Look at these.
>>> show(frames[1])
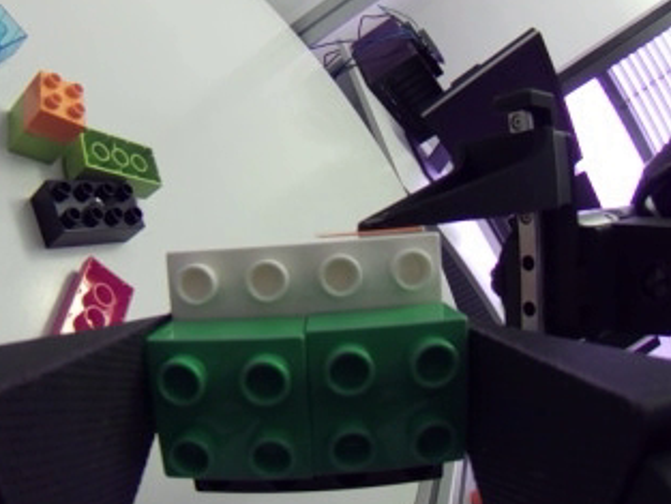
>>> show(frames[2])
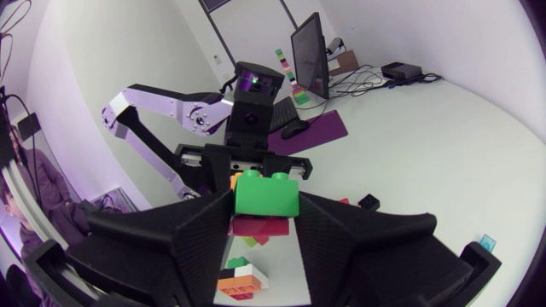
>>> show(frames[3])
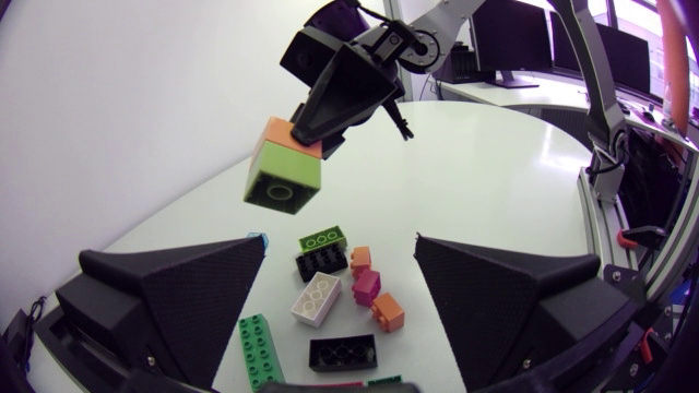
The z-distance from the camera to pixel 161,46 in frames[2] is 162.2 centimeters.
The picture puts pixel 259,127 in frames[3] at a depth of 78.9 centimeters.
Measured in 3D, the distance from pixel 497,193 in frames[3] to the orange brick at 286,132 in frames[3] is 40.0 centimeters.
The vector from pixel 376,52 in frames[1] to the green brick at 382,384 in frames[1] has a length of 152.3 centimeters.
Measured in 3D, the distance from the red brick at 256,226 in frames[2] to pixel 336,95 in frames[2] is 96.6 centimeters.
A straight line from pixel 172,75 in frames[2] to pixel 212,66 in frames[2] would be 93.2 centimeters long.
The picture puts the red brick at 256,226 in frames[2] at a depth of 9.6 centimeters.
